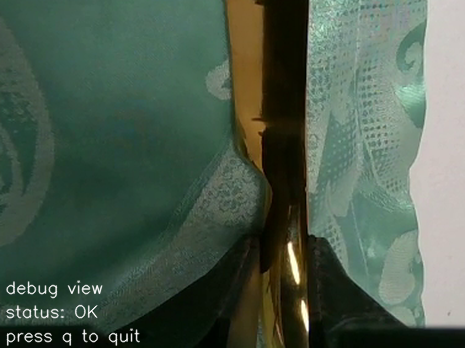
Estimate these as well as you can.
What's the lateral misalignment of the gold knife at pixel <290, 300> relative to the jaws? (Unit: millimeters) It's 2 mm right.
